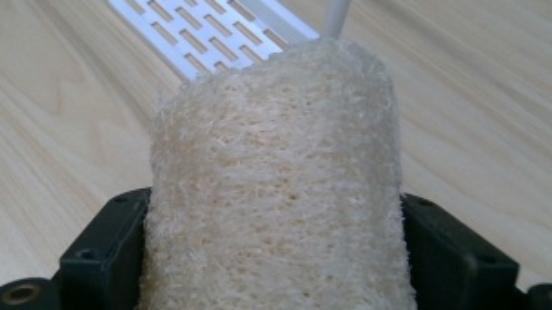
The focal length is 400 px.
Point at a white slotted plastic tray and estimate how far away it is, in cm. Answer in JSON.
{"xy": [213, 24], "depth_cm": 23.1}
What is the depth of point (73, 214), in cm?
18.8
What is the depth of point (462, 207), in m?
0.186
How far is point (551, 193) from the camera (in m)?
0.188
